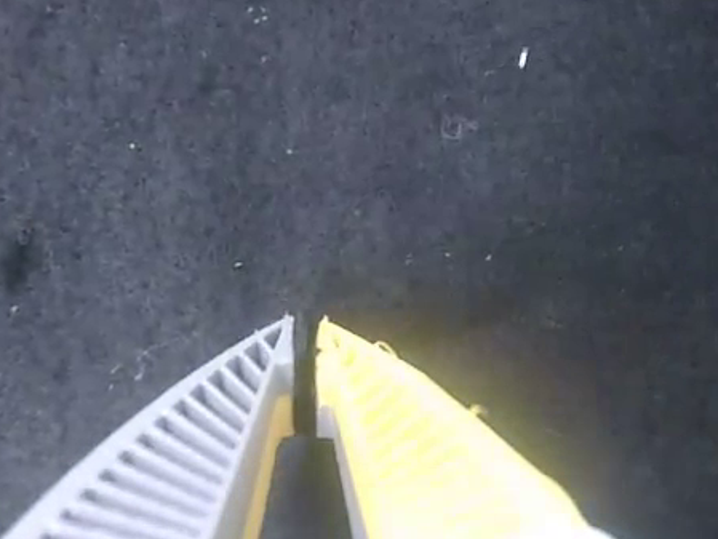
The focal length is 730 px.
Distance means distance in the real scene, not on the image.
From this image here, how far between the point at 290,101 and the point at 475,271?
0.154 feet

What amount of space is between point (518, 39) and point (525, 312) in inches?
2.01

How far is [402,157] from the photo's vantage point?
13.5cm

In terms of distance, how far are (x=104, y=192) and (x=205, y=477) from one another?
66 mm

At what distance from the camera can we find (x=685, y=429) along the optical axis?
133mm

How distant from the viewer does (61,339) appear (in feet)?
0.45

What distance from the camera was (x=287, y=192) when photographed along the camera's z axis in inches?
5.32

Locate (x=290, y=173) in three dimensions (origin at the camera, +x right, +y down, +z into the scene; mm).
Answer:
(-13, -18, 135)

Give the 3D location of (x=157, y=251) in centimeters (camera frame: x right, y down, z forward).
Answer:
(-3.7, -0.3, 13.6)

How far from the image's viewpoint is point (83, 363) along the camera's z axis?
136mm

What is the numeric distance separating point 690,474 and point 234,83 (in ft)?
0.36

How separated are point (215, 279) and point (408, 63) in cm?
5.4

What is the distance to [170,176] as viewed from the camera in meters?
0.14

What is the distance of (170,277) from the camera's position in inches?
5.34

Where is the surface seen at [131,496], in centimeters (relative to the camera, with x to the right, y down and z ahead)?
(-2.7, 2.6, 8.8)

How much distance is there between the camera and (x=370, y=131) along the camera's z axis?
13.5cm

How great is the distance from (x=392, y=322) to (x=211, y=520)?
58 millimetres

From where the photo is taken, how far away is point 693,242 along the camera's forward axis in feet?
0.43
